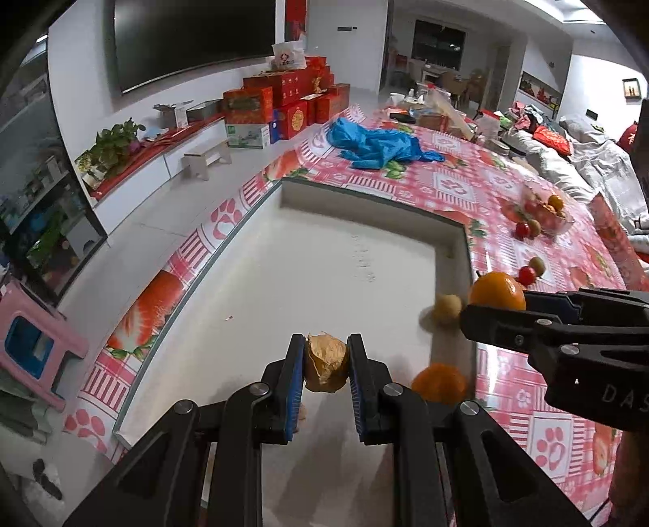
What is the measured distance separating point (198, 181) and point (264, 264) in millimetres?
1462

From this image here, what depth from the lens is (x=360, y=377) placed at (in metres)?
0.086

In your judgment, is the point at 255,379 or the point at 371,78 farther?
the point at 371,78

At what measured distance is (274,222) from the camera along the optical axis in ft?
0.855

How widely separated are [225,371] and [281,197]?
7.67 inches

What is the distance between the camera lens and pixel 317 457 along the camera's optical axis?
12.9cm

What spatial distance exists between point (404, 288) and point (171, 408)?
0.645 ft

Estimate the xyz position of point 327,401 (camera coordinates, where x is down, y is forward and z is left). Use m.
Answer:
(0.083, 0.153, -0.001)

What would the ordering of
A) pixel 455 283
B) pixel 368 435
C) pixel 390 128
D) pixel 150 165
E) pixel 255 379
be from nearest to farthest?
1. pixel 368 435
2. pixel 255 379
3. pixel 455 283
4. pixel 390 128
5. pixel 150 165

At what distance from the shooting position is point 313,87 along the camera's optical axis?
198.0 centimetres

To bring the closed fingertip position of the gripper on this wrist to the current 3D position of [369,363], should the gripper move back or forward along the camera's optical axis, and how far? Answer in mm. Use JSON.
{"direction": "back", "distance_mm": 34}

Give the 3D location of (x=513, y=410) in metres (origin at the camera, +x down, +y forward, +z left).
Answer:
(0.112, 0.143, -0.156)

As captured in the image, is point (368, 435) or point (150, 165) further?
point (150, 165)

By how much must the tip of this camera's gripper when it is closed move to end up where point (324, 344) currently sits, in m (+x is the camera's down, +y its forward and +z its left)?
(-0.005, -0.022, 0.001)

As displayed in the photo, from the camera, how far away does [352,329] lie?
0.616 ft

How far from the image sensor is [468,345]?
155 mm

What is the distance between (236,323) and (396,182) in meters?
0.289

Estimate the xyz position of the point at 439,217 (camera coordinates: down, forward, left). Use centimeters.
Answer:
(-6.3, 23.8, -11.8)

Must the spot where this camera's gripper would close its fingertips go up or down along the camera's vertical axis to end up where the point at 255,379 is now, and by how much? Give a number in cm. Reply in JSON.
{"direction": "down", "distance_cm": 3.6}

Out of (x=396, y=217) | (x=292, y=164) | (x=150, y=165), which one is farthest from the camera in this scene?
(x=150, y=165)

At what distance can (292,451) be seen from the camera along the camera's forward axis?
0.130 m

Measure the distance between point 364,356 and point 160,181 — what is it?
1.614 m

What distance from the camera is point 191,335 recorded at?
0.170 metres

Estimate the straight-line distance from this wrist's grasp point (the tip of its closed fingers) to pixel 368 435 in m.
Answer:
0.068

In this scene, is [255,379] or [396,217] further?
[396,217]

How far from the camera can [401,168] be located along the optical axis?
37.3cm

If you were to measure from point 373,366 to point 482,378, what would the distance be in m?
0.138
